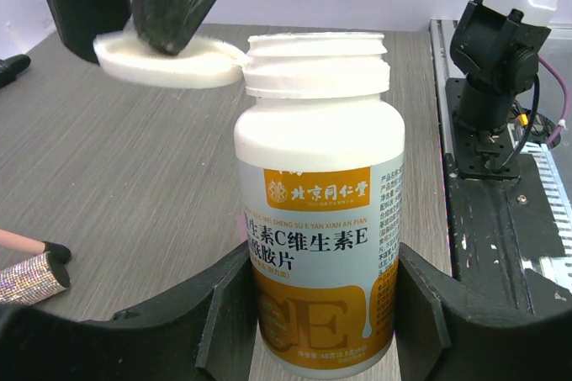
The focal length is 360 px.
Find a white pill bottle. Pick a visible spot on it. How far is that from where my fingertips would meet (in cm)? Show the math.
Where the fingertips would meet: pixel (323, 247), depth ~ 14.9 cm
White pill bottle: pixel (320, 130), depth ~ 8.7 cm
Forward = object depth - fingertip depth = 8.7 - 14.9 = -6.2 cm
Right of the fingertips ~ 0.1 cm
Down from the fingertips ~ -3.5 cm
Total distance = sqrt(forward**2 + right**2 + down**2) = sqrt((-6.2)**2 + 0.1**2 + (-3.5)**2) = 7.1 cm
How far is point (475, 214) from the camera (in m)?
0.39
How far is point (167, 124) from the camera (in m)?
0.50
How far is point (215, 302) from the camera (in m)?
0.09
